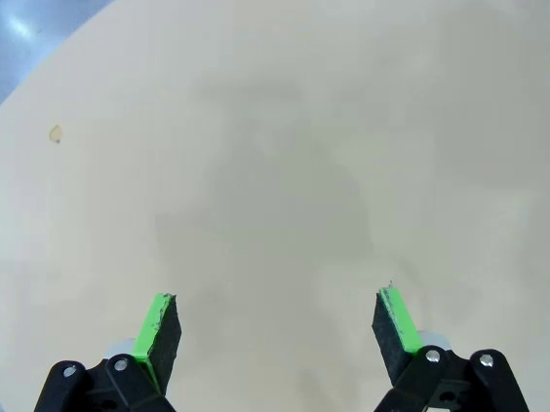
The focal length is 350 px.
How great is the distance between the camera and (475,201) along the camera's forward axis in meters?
0.25

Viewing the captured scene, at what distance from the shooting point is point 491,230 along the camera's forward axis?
24.3 cm

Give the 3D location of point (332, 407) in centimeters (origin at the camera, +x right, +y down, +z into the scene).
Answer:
(4.4, 15.7, 24.3)

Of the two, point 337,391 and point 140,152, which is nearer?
point 337,391

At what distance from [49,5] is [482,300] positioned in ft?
7.17

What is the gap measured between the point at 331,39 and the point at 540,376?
350 millimetres

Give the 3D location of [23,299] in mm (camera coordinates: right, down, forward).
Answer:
(-253, 95, 285)

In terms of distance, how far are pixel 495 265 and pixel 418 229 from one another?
0.07 m

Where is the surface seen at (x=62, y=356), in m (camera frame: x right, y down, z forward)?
(-0.202, 0.144, 0.274)

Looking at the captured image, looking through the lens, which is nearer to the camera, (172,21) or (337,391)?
(337,391)

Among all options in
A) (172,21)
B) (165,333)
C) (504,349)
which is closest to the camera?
(165,333)

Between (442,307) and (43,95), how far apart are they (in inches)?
16.80

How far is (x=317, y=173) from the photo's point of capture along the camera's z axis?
26.4 centimetres

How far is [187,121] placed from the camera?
0.925 feet

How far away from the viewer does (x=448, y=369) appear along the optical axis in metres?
0.10

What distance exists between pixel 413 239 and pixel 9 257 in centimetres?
38.4

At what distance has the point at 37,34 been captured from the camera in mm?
1414

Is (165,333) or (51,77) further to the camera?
(51,77)

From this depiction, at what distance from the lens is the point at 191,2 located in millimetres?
297

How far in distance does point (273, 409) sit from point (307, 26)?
31.9 cm

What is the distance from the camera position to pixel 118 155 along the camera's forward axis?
0.29m

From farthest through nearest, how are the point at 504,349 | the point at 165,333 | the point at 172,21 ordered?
1. the point at 172,21
2. the point at 504,349
3. the point at 165,333

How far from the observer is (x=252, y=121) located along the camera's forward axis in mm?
275
